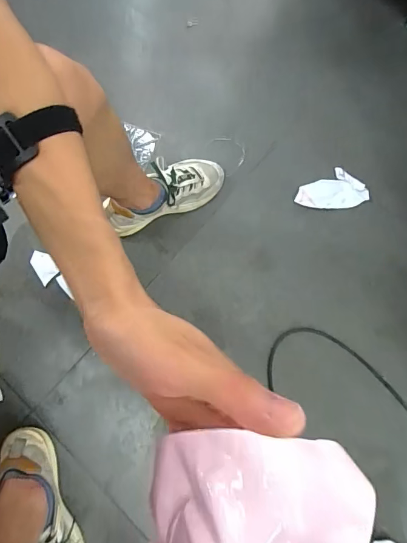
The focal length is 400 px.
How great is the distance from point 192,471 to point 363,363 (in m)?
0.71

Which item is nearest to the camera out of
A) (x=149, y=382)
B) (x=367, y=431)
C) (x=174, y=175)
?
(x=149, y=382)

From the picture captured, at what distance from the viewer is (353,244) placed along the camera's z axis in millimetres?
907

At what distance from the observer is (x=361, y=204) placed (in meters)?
0.92

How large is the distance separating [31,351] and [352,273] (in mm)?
662

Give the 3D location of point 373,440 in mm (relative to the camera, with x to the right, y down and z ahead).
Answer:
(293, 283, 840)

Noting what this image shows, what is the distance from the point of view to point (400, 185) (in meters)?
0.94

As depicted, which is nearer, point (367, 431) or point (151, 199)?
point (151, 199)

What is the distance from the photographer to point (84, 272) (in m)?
0.25

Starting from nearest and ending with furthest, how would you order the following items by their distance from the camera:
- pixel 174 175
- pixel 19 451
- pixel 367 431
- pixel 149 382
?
pixel 149 382 → pixel 19 451 → pixel 174 175 → pixel 367 431

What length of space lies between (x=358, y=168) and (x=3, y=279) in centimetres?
80.1

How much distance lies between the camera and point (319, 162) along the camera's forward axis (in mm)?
897

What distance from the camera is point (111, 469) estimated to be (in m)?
0.77

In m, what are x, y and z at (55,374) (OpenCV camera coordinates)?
(-0.279, 0.179, 0.753)

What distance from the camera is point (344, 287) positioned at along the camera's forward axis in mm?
891

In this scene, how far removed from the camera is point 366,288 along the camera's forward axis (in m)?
0.89

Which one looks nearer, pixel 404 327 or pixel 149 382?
pixel 149 382

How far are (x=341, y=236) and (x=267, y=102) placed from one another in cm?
34.5

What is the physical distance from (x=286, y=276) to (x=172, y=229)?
0.26 meters

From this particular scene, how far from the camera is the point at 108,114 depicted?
0.42 metres

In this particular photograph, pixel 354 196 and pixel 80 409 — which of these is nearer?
pixel 80 409

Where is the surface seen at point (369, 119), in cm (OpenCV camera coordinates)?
(37.7, -36.1, 92.1)
